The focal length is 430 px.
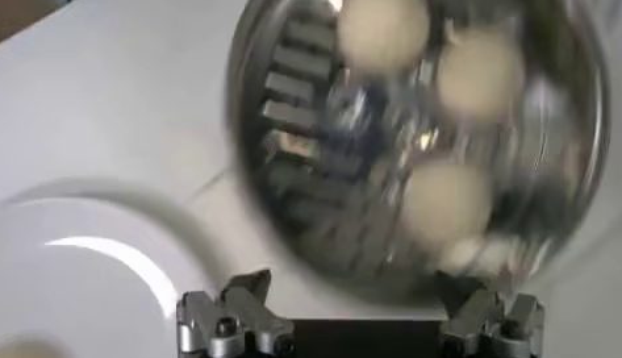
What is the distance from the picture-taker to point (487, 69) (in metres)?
0.35

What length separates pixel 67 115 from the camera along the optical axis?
47.3 cm

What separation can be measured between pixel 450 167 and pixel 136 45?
0.36 m

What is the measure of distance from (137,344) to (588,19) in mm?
545

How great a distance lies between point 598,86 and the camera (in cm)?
32.5

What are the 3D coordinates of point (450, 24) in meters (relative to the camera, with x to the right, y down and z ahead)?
(0.123, -0.136, 0.370)

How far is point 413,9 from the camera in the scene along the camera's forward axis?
354 mm

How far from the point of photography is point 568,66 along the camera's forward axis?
1.114 ft

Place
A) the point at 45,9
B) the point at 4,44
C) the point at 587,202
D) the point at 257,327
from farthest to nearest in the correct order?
1. the point at 45,9
2. the point at 4,44
3. the point at 587,202
4. the point at 257,327

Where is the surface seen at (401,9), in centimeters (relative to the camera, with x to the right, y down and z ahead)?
(7.5, -13.9, 35.1)

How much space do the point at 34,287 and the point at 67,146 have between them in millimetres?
153

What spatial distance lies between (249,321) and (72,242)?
393 mm

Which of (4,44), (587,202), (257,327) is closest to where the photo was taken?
(257,327)

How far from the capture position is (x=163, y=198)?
0.49m

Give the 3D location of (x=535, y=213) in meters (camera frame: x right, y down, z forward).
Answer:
(0.182, 0.028, 0.337)

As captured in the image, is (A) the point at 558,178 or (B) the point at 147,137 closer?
(A) the point at 558,178

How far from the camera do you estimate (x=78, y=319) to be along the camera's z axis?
480 millimetres

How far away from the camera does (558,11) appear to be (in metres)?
0.34

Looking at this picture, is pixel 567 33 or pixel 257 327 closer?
pixel 257 327

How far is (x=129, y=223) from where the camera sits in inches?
18.74

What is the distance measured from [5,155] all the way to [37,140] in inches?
1.37

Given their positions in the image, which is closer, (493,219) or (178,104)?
(493,219)

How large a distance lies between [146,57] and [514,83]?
1.244 ft
